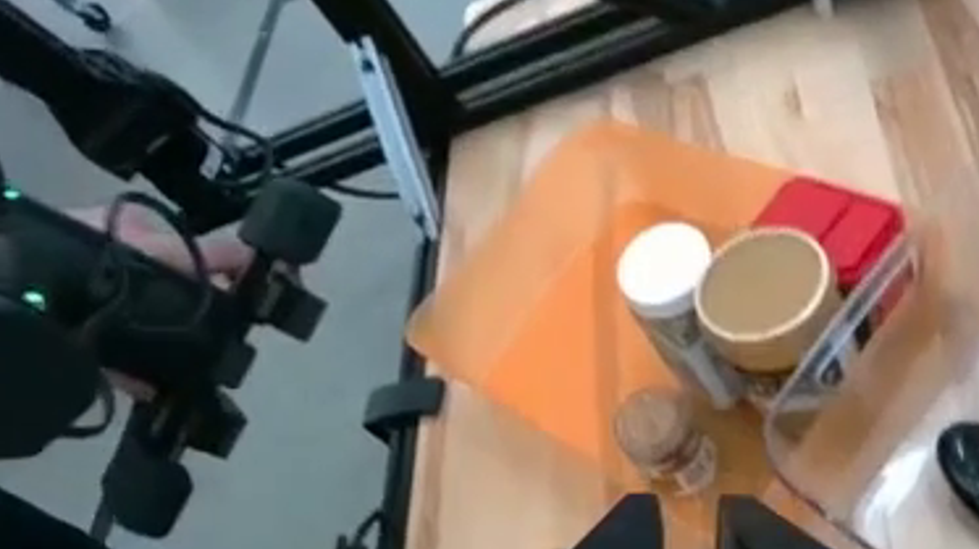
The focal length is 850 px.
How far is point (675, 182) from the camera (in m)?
0.528
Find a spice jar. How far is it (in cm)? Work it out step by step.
Location: (665, 442)
Endpoints: (638, 391), (692, 493)
Size in the image = √((692 − 638)² + (493 − 391)²) = 115 px
Actual size ≈ 5.9 cm
Depth = focal length × actual size / size in the image = 850 × 5.9 / 115 = 43.6 cm
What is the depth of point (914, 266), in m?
0.370
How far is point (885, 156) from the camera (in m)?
0.510
